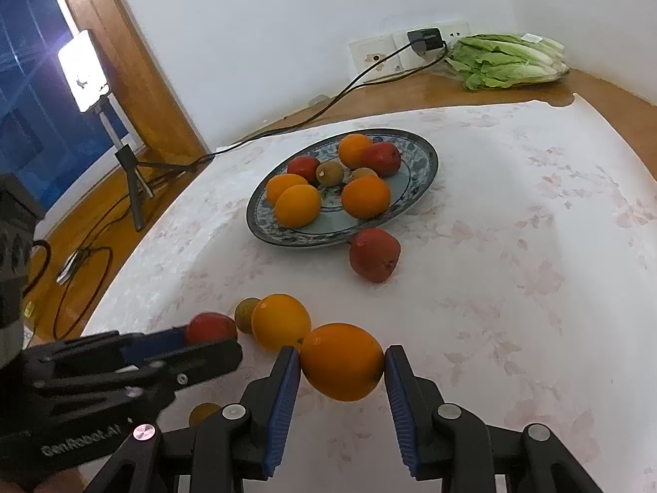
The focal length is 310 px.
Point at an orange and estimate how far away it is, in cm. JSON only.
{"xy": [341, 359], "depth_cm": 11.0}
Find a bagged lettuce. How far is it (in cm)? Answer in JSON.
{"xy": [484, 60], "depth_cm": 34.2}
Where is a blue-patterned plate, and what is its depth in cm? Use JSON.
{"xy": [333, 226], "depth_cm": 23.7}
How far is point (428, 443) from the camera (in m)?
0.069
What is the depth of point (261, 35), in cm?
40.5
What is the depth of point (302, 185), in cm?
23.6
